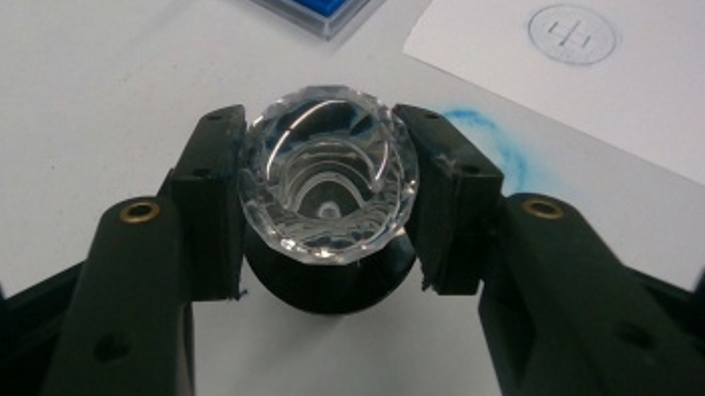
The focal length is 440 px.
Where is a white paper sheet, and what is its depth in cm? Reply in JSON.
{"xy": [589, 43], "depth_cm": 20.7}
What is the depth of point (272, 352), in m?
0.155
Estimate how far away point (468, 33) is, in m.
0.215
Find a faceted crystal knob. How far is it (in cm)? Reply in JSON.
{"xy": [328, 167], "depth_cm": 10.1}
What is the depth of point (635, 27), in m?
0.209
